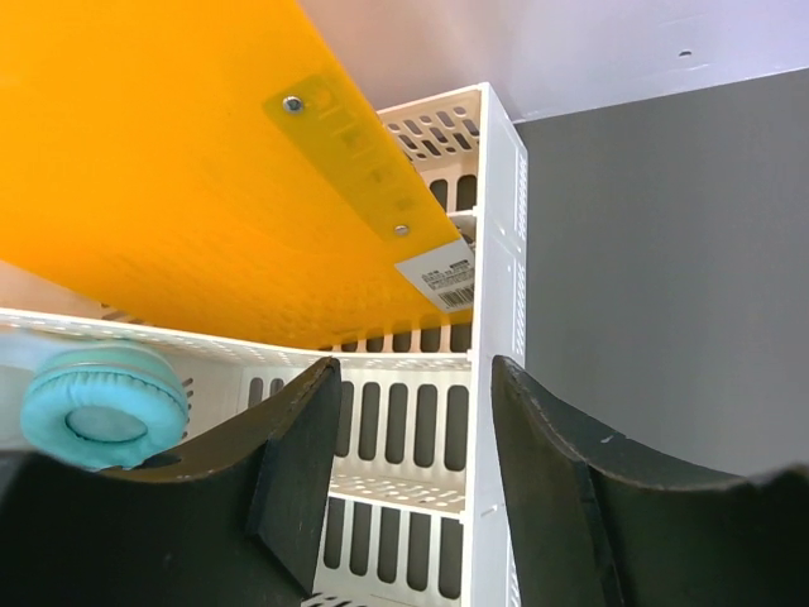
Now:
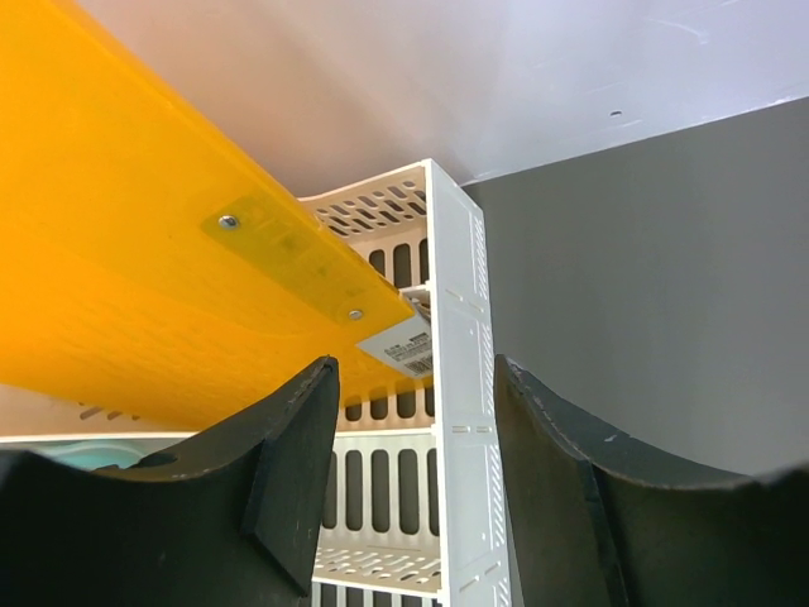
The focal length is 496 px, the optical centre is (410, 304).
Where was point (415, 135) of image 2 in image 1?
[471, 60]
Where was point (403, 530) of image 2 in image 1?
[417, 463]
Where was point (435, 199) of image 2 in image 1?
[489, 125]
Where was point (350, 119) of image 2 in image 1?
[407, 34]
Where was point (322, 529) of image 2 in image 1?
[334, 457]
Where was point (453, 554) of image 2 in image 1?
[477, 482]
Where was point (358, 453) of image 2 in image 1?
[376, 385]
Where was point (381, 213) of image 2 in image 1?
[423, 142]
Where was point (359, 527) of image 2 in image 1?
[372, 457]
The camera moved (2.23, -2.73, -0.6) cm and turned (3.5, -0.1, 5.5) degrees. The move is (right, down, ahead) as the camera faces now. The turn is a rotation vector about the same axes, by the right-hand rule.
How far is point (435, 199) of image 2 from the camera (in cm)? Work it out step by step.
Match in image 1: (489, 125)
Lens distortion: small
Corrected for the turn = (489, 125) rotated by (-3.5, 0.1, -5.5) degrees = (473, 152)
Parallax in y = 152 - 199 = -47 px
Pixels from centre = 152 - 304 = -152 px
Depth = (focal length * move down - pixels from centre * move ahead) / parallax = (496 * (-2.73) - (-152) * (-0.6)) / (-47) = (-1354.08 - 91.2) / (-47) = -1445.28 / (-47) = 30.8 cm
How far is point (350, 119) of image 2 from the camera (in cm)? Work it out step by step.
Match in image 1: (407, 34)
Lens distortion: small
Corrected for the turn = (407, 34) rotated by (-3.5, 0.1, -5.5) degrees = (384, 73)
Parallax in y = 73 - 119 = -46 px
Pixels from centre = 73 - 304 = -231 px
Depth = (focal length * move down - pixels from centre * move ahead) / parallax = (496 * (-2.73) - (-231) * (-0.6)) / (-46) = (-1354.08 - 138.6) / (-46) = -1492.68 / (-46) = 32.4 cm
